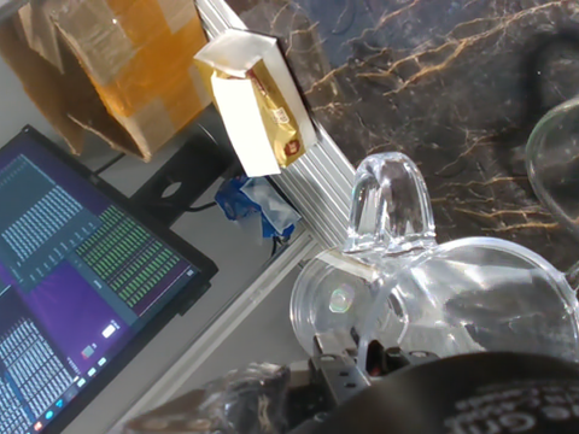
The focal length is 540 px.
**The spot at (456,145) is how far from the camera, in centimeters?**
about 43.1 centimeters

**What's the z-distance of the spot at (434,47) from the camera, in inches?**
about 14.8 inches

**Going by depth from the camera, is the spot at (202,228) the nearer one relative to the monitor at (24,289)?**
no

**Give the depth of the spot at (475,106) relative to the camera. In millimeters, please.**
about 387 millimeters

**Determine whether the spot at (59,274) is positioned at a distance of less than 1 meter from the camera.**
yes

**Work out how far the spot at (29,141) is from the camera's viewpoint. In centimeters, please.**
about 87.5 centimeters

